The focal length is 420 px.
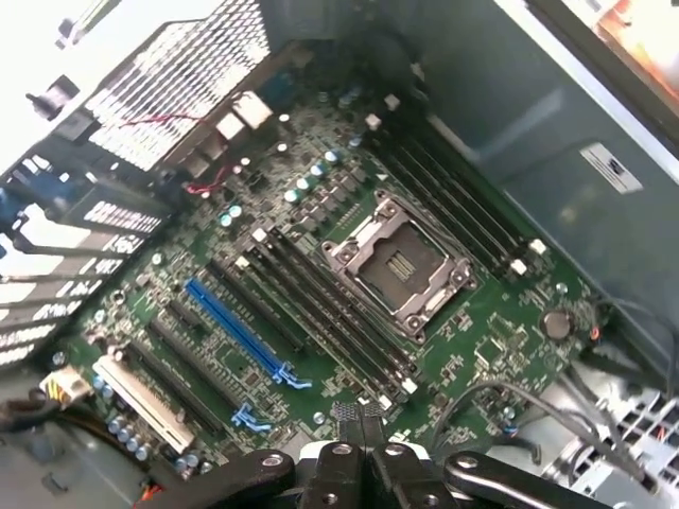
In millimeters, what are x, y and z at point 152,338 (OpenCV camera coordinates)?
(-137, 58, 305)

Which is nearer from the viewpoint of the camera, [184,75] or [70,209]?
[70,209]

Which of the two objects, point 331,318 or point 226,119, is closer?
point 226,119

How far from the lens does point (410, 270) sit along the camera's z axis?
1.024ft

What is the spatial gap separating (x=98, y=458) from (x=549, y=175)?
34.9cm

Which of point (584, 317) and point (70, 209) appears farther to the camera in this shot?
point (584, 317)

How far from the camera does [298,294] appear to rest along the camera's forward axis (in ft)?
1.002

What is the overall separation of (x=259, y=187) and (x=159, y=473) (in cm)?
21.3

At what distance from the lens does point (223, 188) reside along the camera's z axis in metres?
0.292

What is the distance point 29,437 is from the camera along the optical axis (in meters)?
0.254

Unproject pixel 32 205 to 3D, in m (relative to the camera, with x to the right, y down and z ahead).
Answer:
(-0.146, -0.026, 0.196)

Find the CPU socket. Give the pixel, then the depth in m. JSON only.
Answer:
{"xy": [403, 260], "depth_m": 0.312}

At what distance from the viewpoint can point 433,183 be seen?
0.311 meters

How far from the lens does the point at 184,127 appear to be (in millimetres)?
267

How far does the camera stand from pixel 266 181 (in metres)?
0.312

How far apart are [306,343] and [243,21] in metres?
0.211

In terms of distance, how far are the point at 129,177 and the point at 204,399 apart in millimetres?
164

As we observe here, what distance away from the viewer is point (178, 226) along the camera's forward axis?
31.0 centimetres
